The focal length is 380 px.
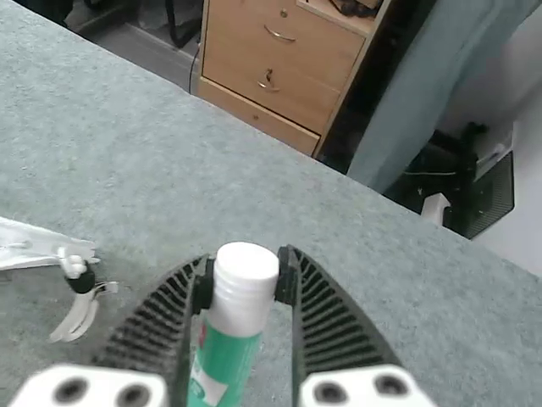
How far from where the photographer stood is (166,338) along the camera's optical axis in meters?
0.090

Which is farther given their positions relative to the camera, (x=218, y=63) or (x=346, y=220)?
(x=218, y=63)

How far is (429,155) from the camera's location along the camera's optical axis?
1499 millimetres

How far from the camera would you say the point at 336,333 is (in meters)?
0.091

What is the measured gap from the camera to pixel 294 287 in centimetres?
11.4

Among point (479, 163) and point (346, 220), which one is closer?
point (346, 220)

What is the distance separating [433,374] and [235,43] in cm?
106.2

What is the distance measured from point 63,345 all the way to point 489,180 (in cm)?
125.9

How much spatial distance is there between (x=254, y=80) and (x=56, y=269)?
992 mm

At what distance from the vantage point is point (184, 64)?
1566 mm

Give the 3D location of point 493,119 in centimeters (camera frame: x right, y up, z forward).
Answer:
(83.7, 29.2, 142.2)

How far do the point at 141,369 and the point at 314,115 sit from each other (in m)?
1.233

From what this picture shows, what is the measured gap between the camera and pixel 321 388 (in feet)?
0.246

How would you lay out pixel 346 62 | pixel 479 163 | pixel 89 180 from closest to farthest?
pixel 89 180 → pixel 346 62 → pixel 479 163

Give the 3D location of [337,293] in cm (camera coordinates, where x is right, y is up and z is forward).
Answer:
(1.9, -2.5, 10.3)

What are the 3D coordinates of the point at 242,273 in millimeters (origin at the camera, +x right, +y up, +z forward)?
(-7, -23, 117)

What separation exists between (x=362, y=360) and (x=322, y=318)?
1.4 centimetres

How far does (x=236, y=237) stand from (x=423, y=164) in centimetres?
120.7

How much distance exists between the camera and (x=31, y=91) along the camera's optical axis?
52.2 cm

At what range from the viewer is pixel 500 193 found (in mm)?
1126

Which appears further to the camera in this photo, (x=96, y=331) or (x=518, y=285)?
(x=518, y=285)

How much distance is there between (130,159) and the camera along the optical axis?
0.490m

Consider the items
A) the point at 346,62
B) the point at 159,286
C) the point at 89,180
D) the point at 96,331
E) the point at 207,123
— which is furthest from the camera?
the point at 346,62
